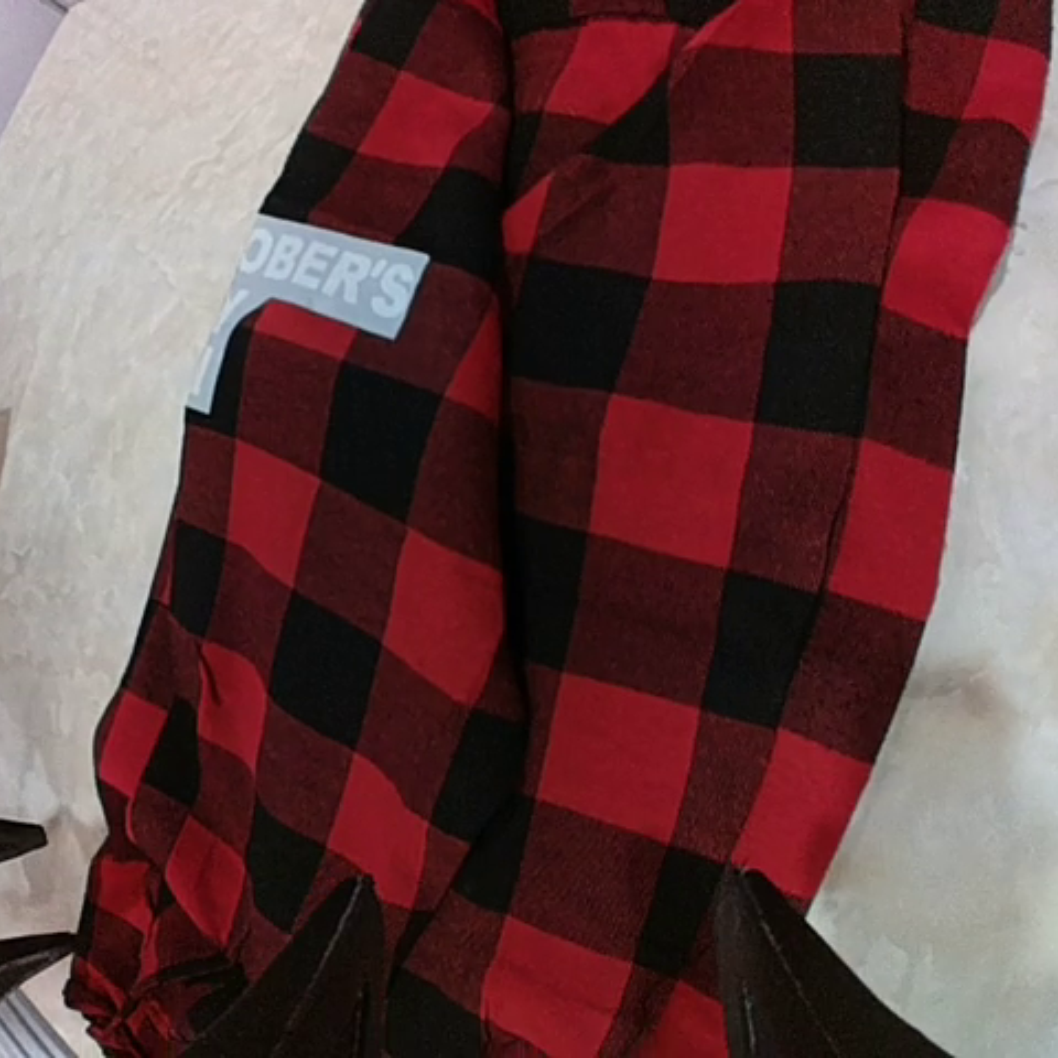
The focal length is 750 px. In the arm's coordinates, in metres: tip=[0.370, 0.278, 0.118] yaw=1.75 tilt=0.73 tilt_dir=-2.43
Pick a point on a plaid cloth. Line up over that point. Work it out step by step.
Plaid cloth: pixel (541, 600)
Where the gripper would land: (707, 791)
Error right in the image ≈ -0.045 m
Error up in the image ≈ 0.051 m
Image right, in the arm's axes = (cos(yaw), sin(yaw)) = (cos(1.75), sin(1.75)) = (-0.178, 0.984)
Image up, in the arm's axes = (-sin(yaw), cos(yaw)) = (-0.984, -0.178)
Move = error right × image right + error up × image up = -0.045 × (-0.178, 0.984) + 0.051 × (-0.984, -0.178) = (-0.042, -0.053) m
New position = tip + move = (0.370, 0.278) + (-0.042, -0.053) = (0.328, 0.225) m
Length of the move = √((-0.042)² + (-0.053)²) = 0.068 m
Lined up before moving (within 0.02 m)? 0.068 ≥ 0.02, so no
